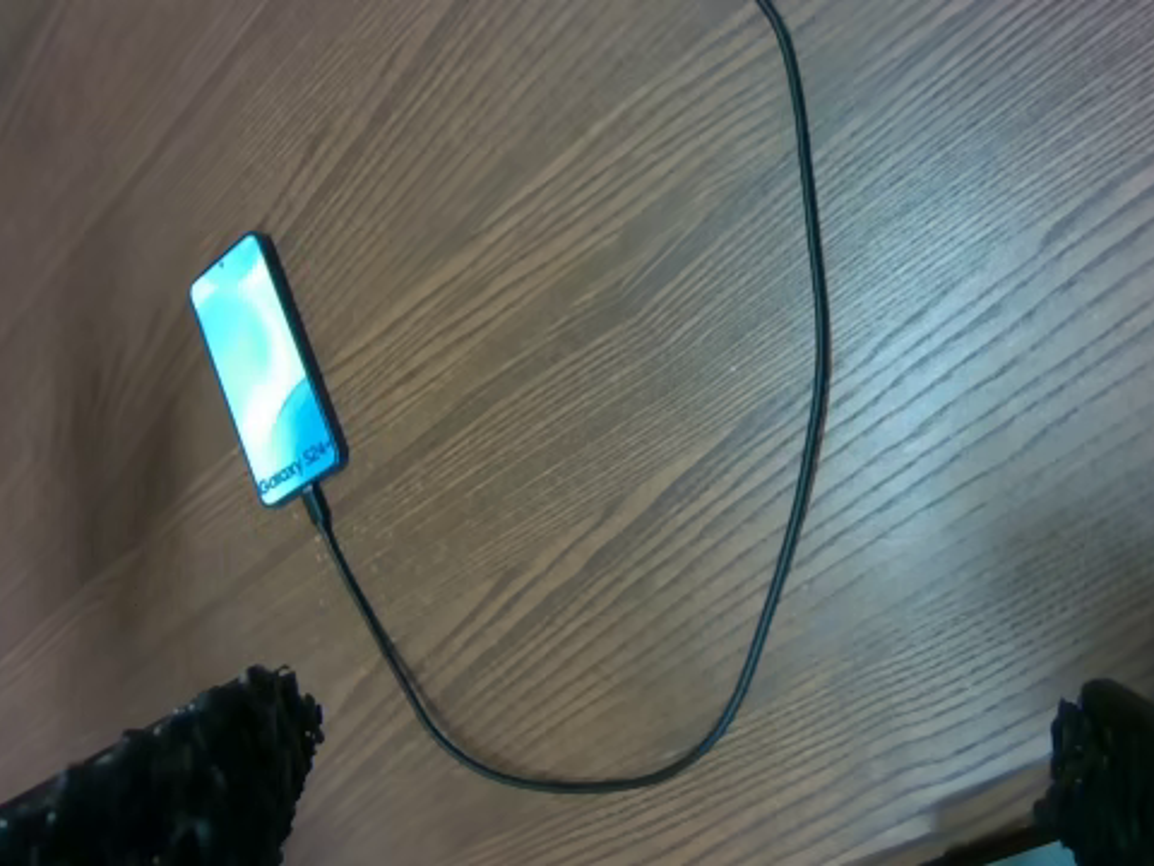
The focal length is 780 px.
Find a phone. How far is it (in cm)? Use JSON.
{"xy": [244, 301], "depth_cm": 47.7}
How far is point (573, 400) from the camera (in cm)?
39.3
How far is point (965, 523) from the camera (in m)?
0.319
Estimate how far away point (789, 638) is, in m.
0.351
